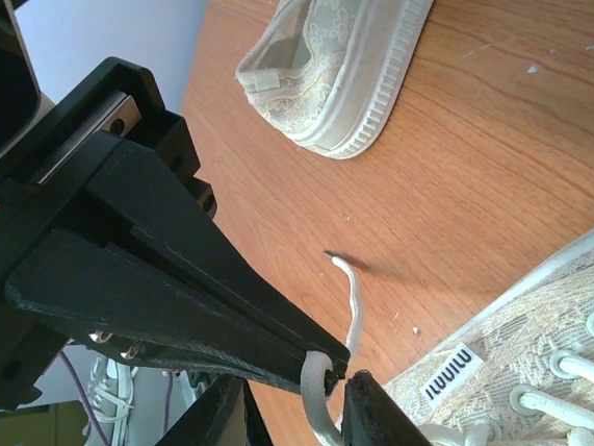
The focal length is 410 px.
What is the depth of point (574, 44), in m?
0.168
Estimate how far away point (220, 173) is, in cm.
49.1
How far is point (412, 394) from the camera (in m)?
0.154
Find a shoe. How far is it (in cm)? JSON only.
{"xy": [324, 72], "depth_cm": 23.4}
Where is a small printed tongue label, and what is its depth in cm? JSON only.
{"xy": [462, 364], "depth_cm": 14.0}
